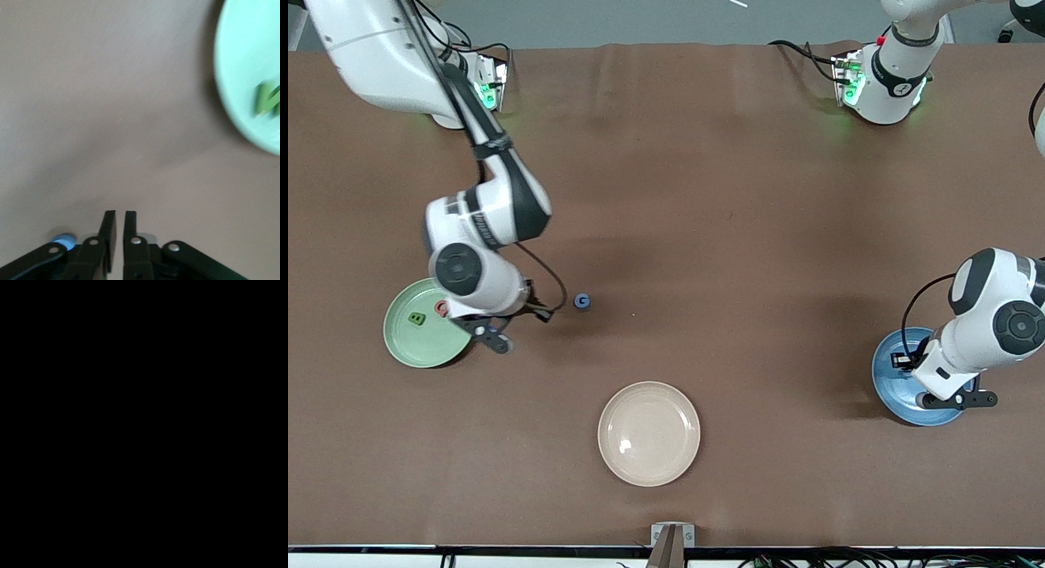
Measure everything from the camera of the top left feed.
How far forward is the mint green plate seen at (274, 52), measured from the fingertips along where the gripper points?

The mint green plate seen at (274, 52) is 2.2 in ahead.

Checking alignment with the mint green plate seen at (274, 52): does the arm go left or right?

For the mint green plate seen at (274, 52), it's right.

